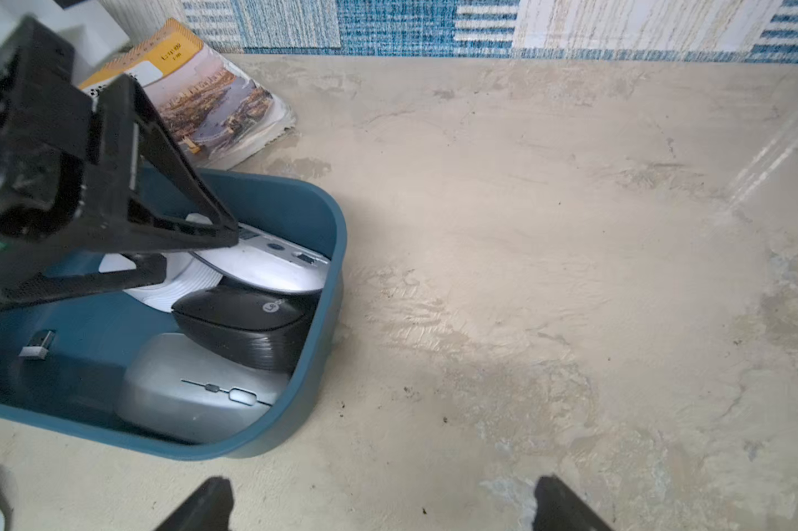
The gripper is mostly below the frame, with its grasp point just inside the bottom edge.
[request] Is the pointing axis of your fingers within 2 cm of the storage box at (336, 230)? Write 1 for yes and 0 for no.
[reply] 0
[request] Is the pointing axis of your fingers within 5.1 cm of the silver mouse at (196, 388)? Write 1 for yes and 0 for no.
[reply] 0
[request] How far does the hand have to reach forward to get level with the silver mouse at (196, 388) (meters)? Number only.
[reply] 0.109
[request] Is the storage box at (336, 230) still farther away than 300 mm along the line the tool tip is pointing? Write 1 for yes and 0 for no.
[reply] 0
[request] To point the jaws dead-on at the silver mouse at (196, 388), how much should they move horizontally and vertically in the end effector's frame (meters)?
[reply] left 0.110 / down 0.059
